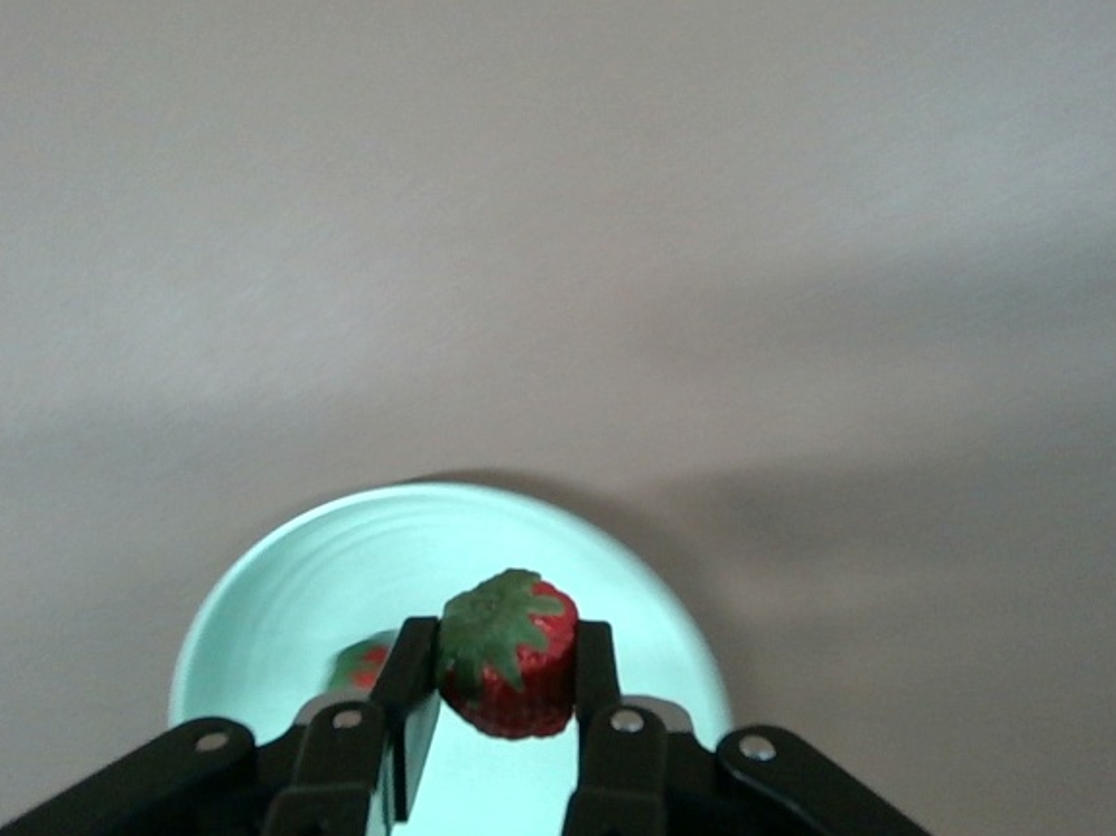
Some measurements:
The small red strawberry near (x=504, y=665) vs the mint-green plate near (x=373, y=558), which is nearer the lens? Between the small red strawberry near (x=504, y=665) and the mint-green plate near (x=373, y=558), the one that comes first in depth is the small red strawberry.
